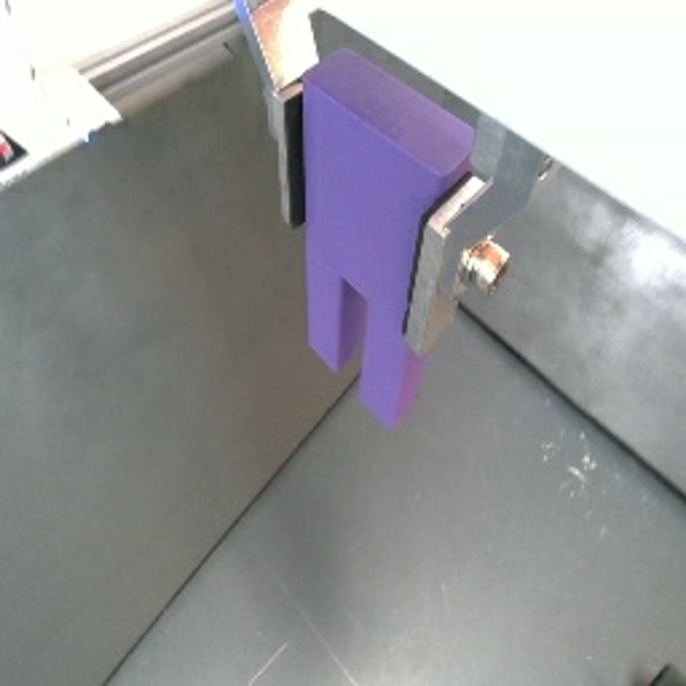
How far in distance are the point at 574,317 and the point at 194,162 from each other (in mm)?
321

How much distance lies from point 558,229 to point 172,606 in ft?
1.25

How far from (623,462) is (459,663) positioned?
194mm

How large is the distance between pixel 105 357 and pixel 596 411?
1.231 ft

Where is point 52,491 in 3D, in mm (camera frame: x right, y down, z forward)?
(-159, 62, 234)

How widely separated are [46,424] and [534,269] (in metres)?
0.38

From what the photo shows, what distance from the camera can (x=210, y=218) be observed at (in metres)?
0.28

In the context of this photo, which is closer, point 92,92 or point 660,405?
point 660,405

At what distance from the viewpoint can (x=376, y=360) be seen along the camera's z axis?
17.0 centimetres

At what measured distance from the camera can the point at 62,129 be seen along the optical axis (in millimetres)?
355

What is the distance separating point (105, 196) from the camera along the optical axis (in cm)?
24.5

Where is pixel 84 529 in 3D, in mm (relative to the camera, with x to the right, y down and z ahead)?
(-147, 81, 244)

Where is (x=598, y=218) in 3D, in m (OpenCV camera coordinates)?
(0.225, -0.082, 0.354)

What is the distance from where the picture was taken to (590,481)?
0.34 metres

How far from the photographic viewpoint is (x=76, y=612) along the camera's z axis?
244 mm

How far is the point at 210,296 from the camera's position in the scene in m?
0.28

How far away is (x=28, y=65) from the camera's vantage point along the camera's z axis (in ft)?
1.04

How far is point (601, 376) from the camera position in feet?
1.15

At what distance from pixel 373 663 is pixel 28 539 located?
21.3cm

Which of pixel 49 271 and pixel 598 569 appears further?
pixel 598 569

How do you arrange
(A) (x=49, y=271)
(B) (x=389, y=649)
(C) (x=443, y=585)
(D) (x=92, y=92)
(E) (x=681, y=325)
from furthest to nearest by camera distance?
(D) (x=92, y=92) > (E) (x=681, y=325) > (C) (x=443, y=585) > (B) (x=389, y=649) > (A) (x=49, y=271)

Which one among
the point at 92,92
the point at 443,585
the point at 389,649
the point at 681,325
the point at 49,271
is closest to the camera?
the point at 49,271

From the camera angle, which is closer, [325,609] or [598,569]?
[325,609]
